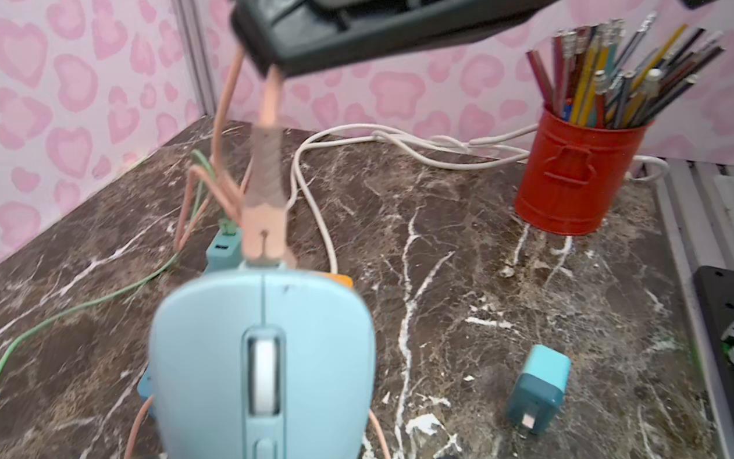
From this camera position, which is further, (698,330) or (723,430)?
(698,330)

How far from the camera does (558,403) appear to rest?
0.286 m

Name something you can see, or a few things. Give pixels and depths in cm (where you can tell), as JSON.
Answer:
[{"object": "red pencil cup", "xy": [573, 171], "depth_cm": 43.9}, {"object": "peach cable", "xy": [265, 171]}]

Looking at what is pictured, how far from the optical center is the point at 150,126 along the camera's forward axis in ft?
2.134

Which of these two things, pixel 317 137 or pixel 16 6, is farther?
pixel 317 137

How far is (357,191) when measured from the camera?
0.541 metres

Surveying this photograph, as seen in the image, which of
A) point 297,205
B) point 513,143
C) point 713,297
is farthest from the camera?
point 513,143

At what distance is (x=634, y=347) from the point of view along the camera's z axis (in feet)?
1.220

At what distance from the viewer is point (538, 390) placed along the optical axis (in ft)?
0.946

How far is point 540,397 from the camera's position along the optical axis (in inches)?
11.27

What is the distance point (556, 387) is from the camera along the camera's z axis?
0.290 m

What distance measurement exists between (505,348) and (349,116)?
1.603 ft

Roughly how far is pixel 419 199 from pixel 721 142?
381mm

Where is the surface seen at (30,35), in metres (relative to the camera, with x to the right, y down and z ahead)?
(-0.432, -0.235, 0.447)

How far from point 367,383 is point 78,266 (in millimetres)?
480

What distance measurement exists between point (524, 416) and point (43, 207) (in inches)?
24.47

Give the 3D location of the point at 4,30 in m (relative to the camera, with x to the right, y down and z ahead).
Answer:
(-0.441, -0.229, 0.417)

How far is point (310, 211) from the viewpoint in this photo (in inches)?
19.90
